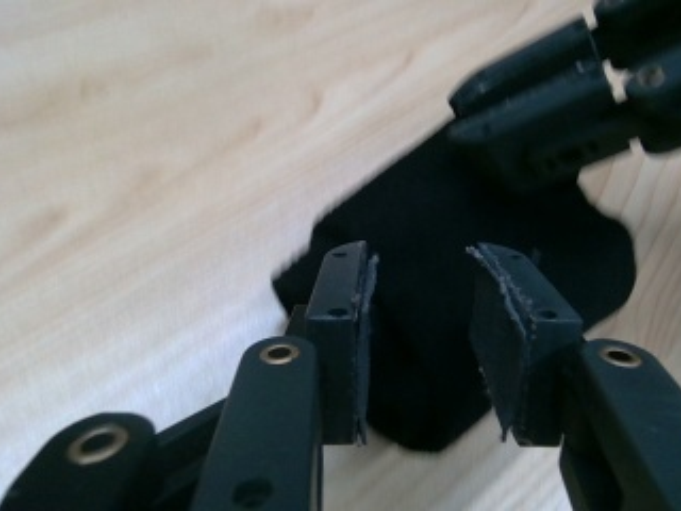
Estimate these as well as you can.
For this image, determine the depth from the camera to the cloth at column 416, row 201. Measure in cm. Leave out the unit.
13.8
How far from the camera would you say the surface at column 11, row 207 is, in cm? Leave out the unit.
17.0
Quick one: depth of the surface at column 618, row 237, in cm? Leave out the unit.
13.9
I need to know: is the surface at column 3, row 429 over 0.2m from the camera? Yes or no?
no
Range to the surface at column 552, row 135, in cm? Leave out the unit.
9.4
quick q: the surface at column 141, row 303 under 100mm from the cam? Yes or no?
no
